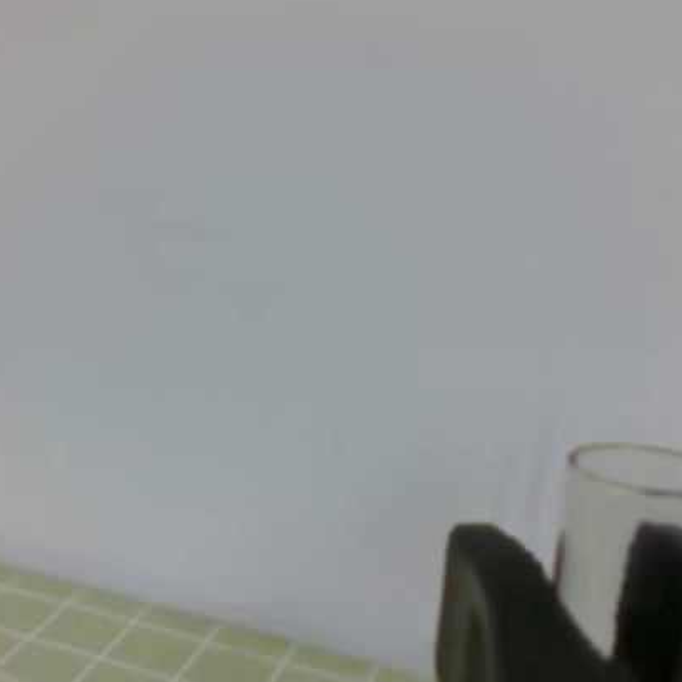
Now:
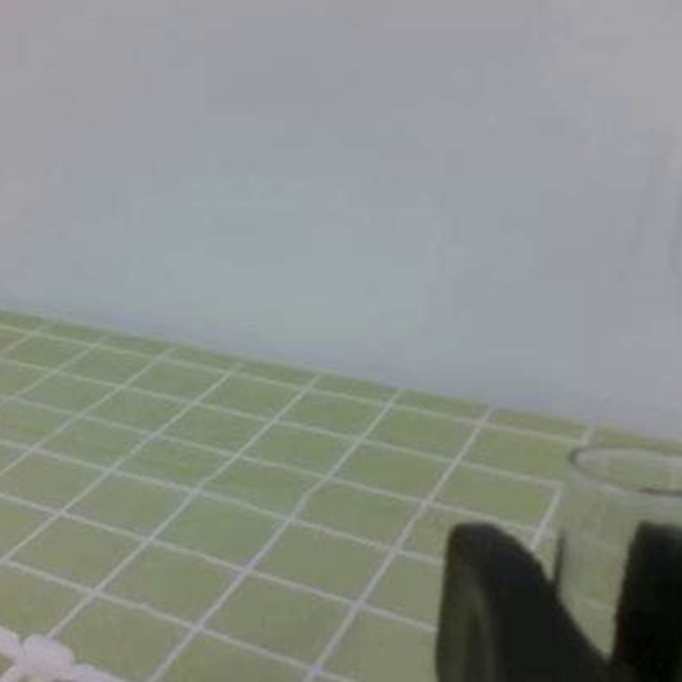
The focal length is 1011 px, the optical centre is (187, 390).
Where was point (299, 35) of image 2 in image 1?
[200, 329]
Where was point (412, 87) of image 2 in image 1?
[300, 381]
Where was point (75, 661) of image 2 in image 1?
out of view
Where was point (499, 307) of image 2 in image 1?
[380, 575]
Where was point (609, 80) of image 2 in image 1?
[468, 394]
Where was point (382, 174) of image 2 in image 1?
[274, 451]
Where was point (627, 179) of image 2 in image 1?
[486, 476]
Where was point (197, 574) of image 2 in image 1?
out of view
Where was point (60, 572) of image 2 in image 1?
out of view
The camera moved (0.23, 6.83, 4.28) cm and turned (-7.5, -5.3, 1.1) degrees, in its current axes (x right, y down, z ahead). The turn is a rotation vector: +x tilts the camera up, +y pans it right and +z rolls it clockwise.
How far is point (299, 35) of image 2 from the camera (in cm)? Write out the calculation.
Match in image 1: (200, 329)
Lens distortion: small
Without the rotation = (200, 329) rotated by (7.5, 5.3, -1.1) degrees = (293, 192)
Shift in y = 192 - 35 = 157 px
Pixels from centre = 192 - 390 = -198 px
Depth = (focal length * move down - pixels from centre * move ahead) / shift = (1011 * 6.83 - (-198) * 4.28) / 157 = (6905.13 - (-847.44)) / 157 = 7752.57 / 157 = 49.4 cm
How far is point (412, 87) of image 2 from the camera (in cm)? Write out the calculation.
Match in image 1: (300, 381)
Lens distortion: small
Without the rotation = (300, 381) rotated by (7.5, 5.3, -1.1) degrees = (396, 243)
Shift in y = 243 - 87 = 156 px
Pixels from centre = 243 - 390 = -147 px
Depth = (focal length * move down - pixels from centre * move ahead) / shift = (1011 * 6.83 - (-147) * 4.28) / 156 = (6905.13 - (-629.16)) / 156 = 7534.29 / 156 = 48.3 cm
